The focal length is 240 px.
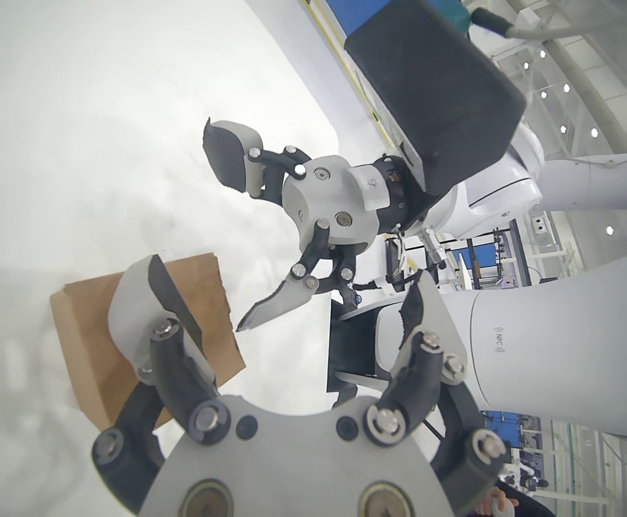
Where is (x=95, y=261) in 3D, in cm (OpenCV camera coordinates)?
(-15.4, -0.1, 17.0)

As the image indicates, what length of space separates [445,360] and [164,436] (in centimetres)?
22.4

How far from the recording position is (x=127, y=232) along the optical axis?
7.49 inches

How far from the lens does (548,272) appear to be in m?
3.954

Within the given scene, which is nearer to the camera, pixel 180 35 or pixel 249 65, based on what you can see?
pixel 180 35

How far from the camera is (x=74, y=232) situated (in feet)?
0.530

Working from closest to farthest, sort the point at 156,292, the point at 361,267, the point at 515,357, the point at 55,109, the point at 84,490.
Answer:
the point at 156,292 < the point at 84,490 < the point at 55,109 < the point at 515,357 < the point at 361,267

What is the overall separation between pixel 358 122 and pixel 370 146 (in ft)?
0.963

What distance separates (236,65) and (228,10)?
0.097m

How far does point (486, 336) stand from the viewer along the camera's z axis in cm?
36.1

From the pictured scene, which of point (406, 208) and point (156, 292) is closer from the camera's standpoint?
point (156, 292)

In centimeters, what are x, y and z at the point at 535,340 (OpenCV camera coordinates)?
(34.5, 11.5, 31.9)

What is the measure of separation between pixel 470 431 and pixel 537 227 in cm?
619.6

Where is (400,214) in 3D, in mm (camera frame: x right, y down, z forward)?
(75, -36, 174)

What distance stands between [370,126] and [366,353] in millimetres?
2868

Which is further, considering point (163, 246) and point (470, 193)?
point (163, 246)

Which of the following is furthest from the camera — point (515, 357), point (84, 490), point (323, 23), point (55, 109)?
point (323, 23)

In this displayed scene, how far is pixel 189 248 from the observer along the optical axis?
0.760 feet

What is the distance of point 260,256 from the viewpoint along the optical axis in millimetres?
306

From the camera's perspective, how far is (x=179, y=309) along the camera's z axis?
0.089m

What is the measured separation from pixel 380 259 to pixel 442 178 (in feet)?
7.497

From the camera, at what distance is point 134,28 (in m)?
0.212

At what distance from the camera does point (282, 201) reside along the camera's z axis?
200 mm
